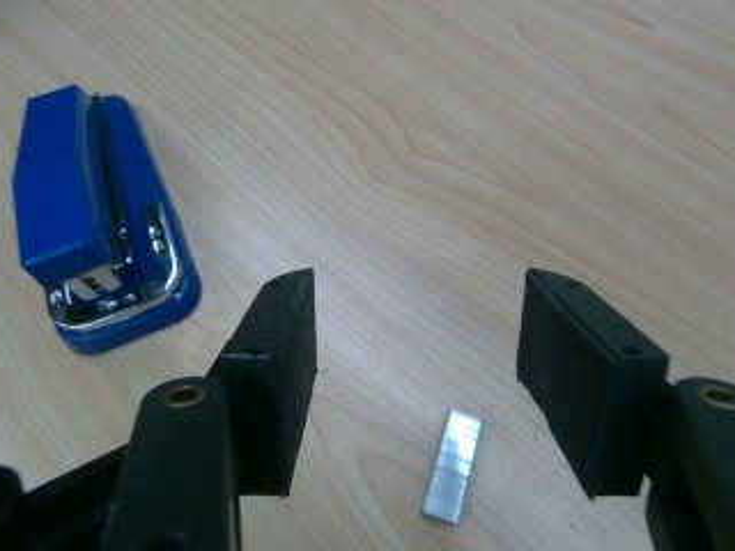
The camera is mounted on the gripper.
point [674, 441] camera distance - 2.5 inches.
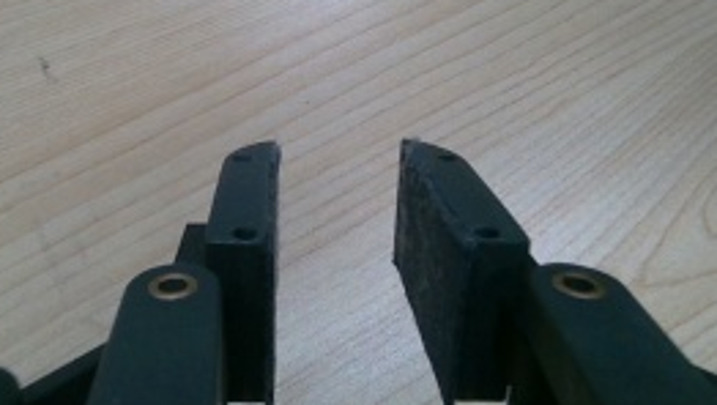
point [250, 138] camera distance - 7.4 inches.
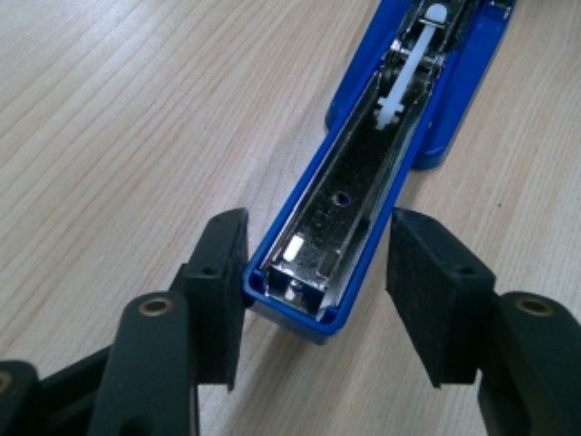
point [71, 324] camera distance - 5.1 inches.
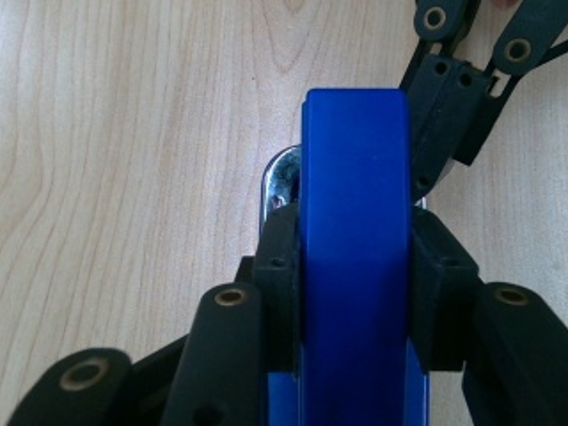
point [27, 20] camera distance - 6.8 inches.
